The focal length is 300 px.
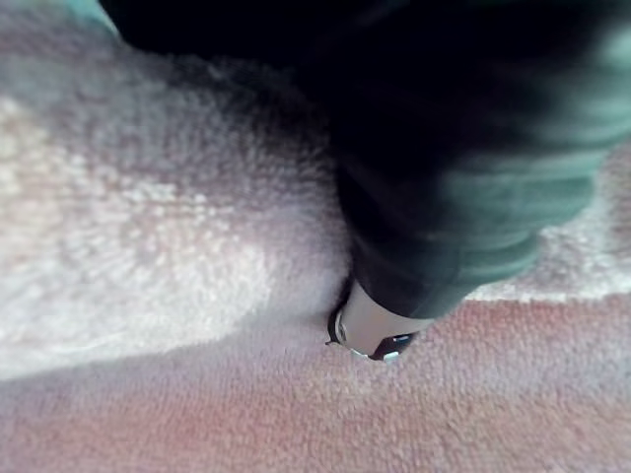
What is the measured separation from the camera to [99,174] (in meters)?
0.080

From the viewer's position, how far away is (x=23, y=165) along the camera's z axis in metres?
0.074

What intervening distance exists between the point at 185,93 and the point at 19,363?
9.7 centimetres

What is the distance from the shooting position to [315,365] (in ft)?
0.393

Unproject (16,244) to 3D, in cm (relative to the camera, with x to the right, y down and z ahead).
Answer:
(-7.4, -0.1, 7.2)

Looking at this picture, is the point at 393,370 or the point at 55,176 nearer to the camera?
the point at 55,176

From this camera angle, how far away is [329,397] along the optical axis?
0.116 meters

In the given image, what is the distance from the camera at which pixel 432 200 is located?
0.232 feet

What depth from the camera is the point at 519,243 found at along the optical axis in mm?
78

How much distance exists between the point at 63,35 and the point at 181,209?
0.048 meters

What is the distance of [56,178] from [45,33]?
0.034 m

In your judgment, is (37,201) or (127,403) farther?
(127,403)

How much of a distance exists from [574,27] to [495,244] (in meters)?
0.047

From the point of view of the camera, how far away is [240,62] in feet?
0.279

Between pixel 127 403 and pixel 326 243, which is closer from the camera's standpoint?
pixel 326 243

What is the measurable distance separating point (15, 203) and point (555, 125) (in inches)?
4.69

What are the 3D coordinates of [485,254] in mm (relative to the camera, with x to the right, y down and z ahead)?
(43, 2, 79)

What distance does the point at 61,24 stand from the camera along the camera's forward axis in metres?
0.070

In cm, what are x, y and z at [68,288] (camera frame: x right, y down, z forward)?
(-7.5, 1.2, 8.8)

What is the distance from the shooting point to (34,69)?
2.74 inches
